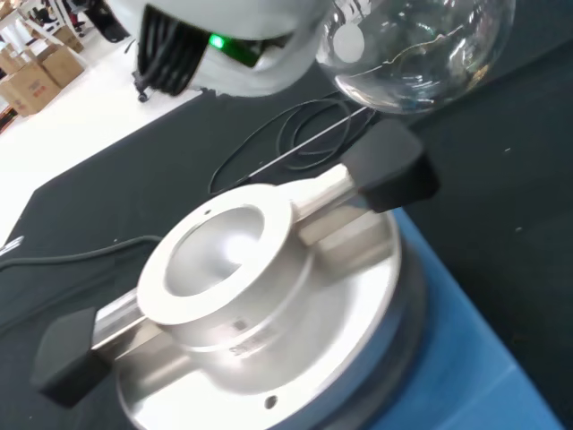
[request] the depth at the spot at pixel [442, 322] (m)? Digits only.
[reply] 0.221
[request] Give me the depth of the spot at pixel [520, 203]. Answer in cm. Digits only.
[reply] 34.4
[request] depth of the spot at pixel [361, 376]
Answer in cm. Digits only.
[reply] 19.5
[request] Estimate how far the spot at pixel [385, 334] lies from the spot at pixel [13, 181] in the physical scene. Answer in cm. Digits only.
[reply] 429.7
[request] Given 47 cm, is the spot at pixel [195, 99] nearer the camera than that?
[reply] No
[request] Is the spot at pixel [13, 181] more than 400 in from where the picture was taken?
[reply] No
